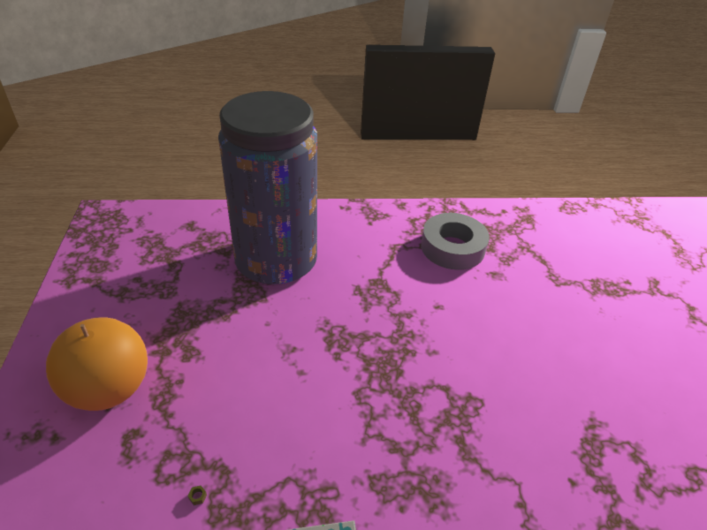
[request] Is the nut seen at (193,492) more distant from the camera than 65 cm?
[reply] No.
[request] Distance from camera to the jar seen at (270,185): does it exceed 100 cm?
[reply] No.
[request] Guess how far pixel (75,364) is from the lens. (in centimetres) Tell me briefly.
[reply] 35.3 cm, roughly.
[request] What is the distance between the camera and pixel (234,137)? (in centimetres) Tell me briefly.
[reply] Around 39.5 cm.
[request] camera distance: pixel (409,135) less than pixel (685,429)?
[reply] No.
[request] distance from camera to pixel (1,162)? (in centimetres) Tell me briefly.
[reply] Roughly 186.0 cm from the viewpoint.
[request] What distance separates pixel (1,162) from the nut seen at (193,492)? (in centimetres) Tell me briefly.
[reply] Estimated: 191.4 cm.
